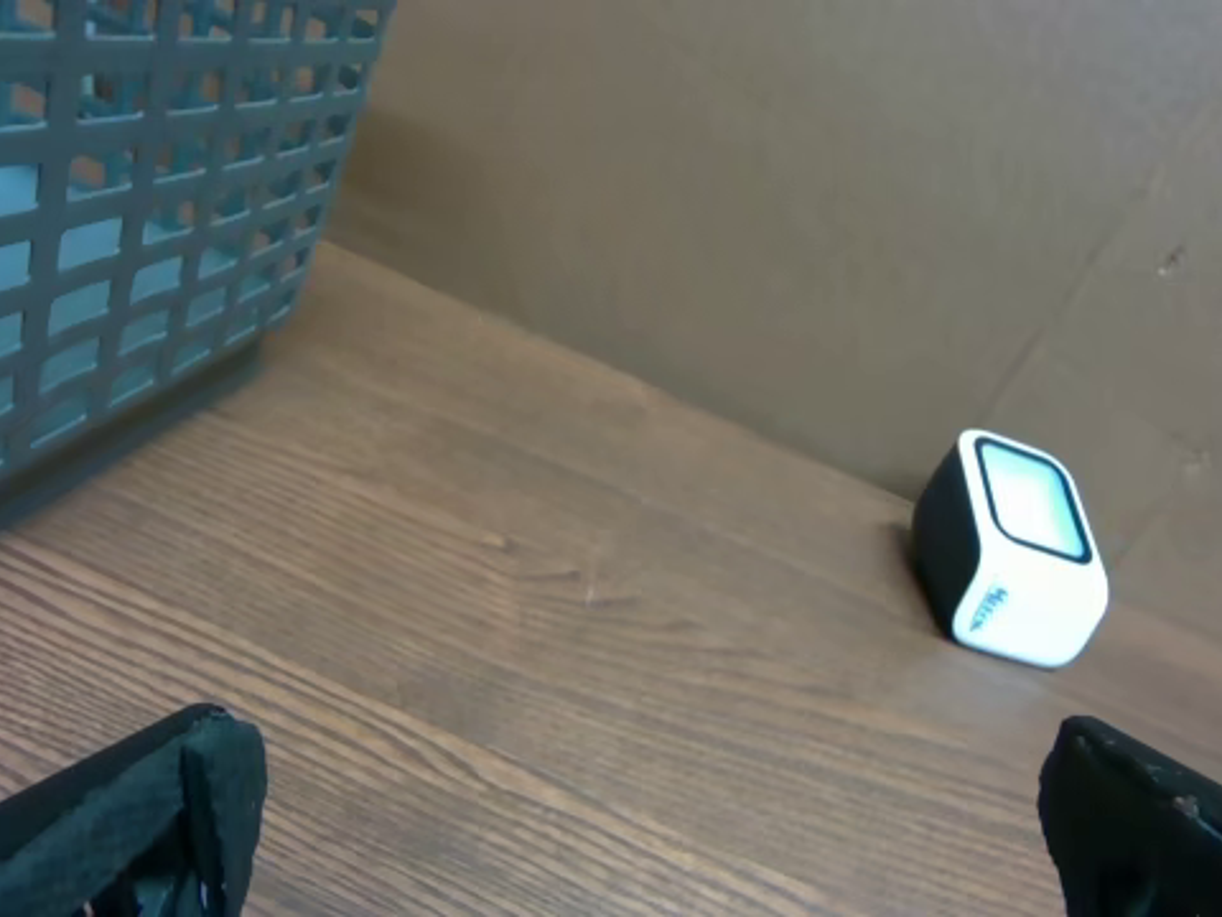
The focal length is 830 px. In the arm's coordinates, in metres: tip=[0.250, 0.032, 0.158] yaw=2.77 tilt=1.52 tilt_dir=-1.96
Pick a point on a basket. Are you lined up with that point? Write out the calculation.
Basket: pixel (90, 143)
Going straight down, the gripper lands: below the picture
Error right in the picture ≈ -0.160 m
Error up in the picture ≈ 0.176 m
Picture right, in the arm's axes = (cos(yaw), sin(yaw)) = (cos(2.77), sin(2.77)) = (-0.932, 0.363)
Picture up, in the arm's axes = (-sin(yaw), cos(yaw)) = (-0.363, -0.932)
Move = error right · picture right + error up · picture up = -0.160 · (-0.932, 0.363) + 0.176 · (-0.363, -0.932) = (0.085, -0.222) m
New position = tip + move = (0.250, 0.032) + (0.085, -0.222) = (0.335, -0.190) m
Length of the move = √(0.085² + (-0.222)²) = 0.238 m
Lined up (within 0.02 m)? 0.238 ≥ 0.02, so no
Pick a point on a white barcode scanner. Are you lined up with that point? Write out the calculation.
White barcode scanner: pixel (1006, 556)
Going straight down, the gripper lands: below the picture
Error right in the picture ≈ 0.262 m
Error up in the picture ≈ 0.313 m
Picture right, in the arm's axes = (cos(yaw), sin(yaw)) = (cos(2.77), sin(2.77)) = (-0.932, 0.363)
Picture up, in the arm's axes = (-sin(yaw), cos(yaw)) = (-0.363, -0.932)
Move = error right · picture right + error up · picture up = 0.262 · (-0.932, 0.363) + 0.313 · (-0.363, -0.932) = (-0.358, -0.197) m
New position = tip + move = (0.250, 0.032) + (-0.358, -0.197) = (-0.108, -0.165) m
Length of the move = √((-0.358)² + (-0.197)²) = 0.409 m
Lined up (within 0.02 m)? 0.409 ≥ 0.02, so no
